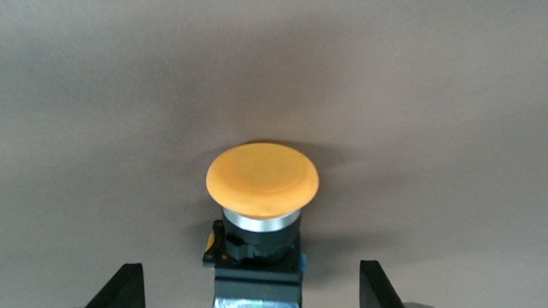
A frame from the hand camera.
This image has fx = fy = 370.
sideways offset the yellow button vs gripper
Use centimetres. -> 0.4 right
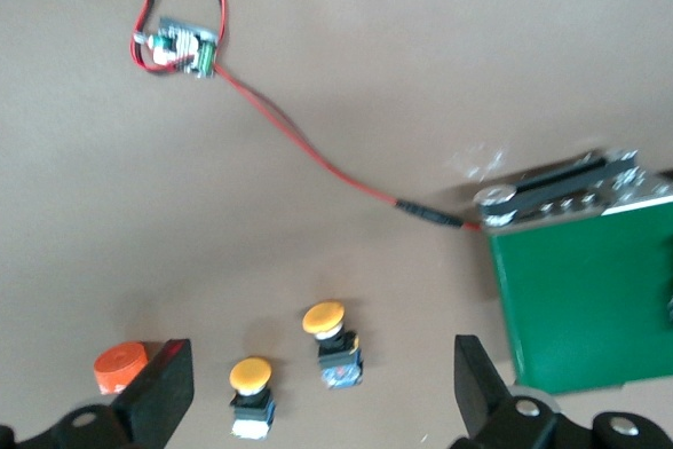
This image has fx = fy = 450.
sideways offset the yellow button seen at (323, 316) vs gripper
Use centimetres. -> 1.8 left
